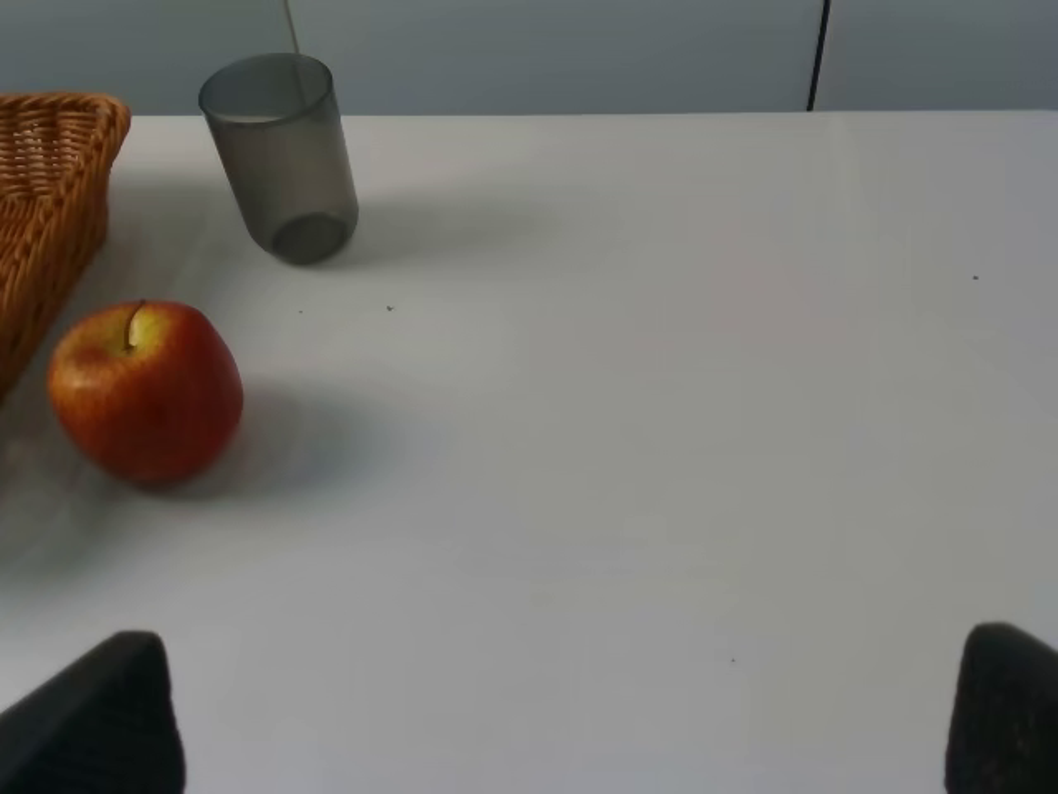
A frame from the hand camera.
<question>Give me the width of the grey translucent cup, please. In centimeters, please. A rough figure will do. Digits only.</question>
<answer>6</answer>
<question>What's the range from the camera to the red apple, in centimeters? A rough figure will do. Digits only.</question>
<answer>43</answer>
<question>Is the red apple more than 10 cm wide, edge to edge? Return a boolean.</question>
<answer>false</answer>
